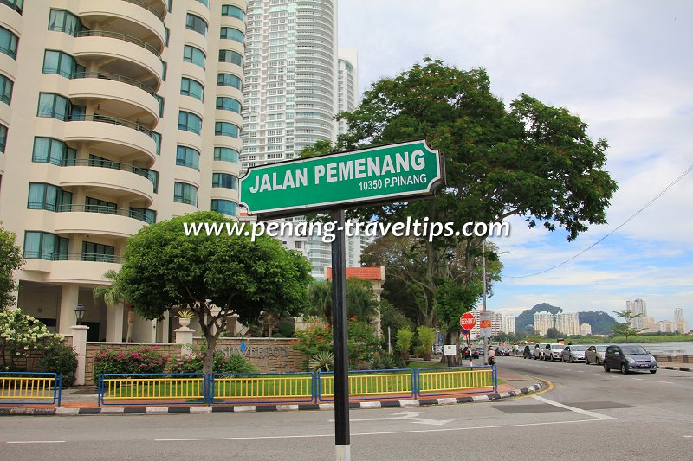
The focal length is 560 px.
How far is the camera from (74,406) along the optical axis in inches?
623

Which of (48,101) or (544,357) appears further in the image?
(544,357)

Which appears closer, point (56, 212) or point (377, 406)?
point (377, 406)

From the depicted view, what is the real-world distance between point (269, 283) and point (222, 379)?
10.1 feet

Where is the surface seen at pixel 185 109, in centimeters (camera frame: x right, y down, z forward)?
(-1133, -855, 3934)

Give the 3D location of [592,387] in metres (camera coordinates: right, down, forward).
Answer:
(9.35, 5.95, 21.17)

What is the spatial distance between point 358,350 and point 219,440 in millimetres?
16975

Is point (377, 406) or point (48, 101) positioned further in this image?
point (48, 101)

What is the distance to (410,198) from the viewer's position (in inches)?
182

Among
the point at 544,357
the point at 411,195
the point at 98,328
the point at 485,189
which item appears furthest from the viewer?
the point at 544,357

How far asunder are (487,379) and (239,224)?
9.50m

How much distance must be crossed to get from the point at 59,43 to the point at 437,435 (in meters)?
30.8

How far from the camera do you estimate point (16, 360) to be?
21719 millimetres

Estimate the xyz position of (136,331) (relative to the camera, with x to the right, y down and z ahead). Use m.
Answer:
(-13.30, 6.42, 35.31)

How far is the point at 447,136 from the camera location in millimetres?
24375

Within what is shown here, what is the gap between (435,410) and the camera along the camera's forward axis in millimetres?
14977

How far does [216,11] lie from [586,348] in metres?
38.8

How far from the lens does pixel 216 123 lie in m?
45.4

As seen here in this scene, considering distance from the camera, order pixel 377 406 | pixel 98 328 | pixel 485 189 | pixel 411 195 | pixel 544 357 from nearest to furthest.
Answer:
pixel 411 195 → pixel 377 406 → pixel 485 189 → pixel 98 328 → pixel 544 357

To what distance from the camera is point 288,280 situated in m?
17.4

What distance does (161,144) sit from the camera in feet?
122

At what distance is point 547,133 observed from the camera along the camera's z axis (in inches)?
1055

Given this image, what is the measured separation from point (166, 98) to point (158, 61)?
3.34 metres
